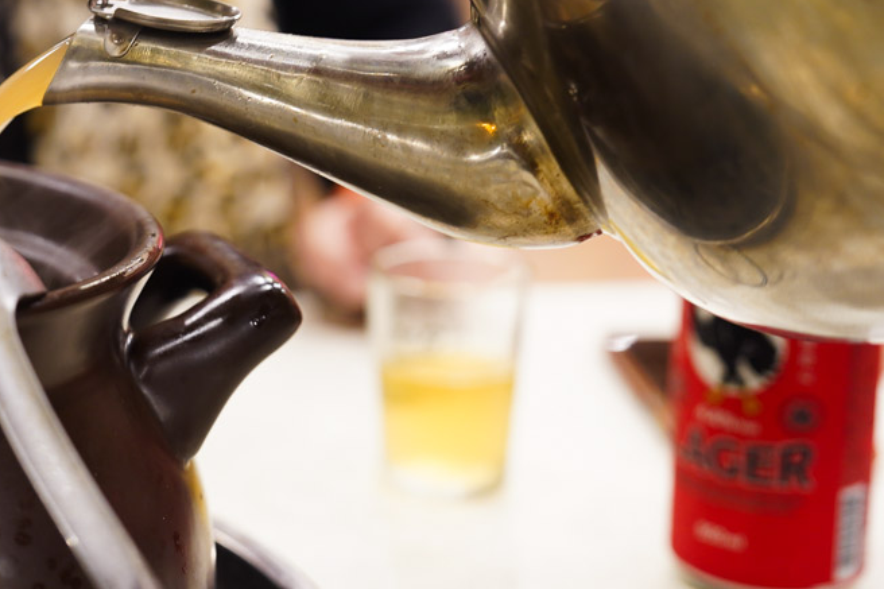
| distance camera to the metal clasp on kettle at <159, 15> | 489 millimetres |
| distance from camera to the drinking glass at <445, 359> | 711 millimetres |
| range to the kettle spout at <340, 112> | 488 millimetres |
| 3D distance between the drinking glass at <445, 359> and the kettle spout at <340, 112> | 243 millimetres |
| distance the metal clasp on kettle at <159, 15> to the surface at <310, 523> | 246 millimetres |
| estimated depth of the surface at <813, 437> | 611 millimetres |
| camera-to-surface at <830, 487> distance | 612 millimetres |
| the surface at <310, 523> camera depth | 675 millimetres |
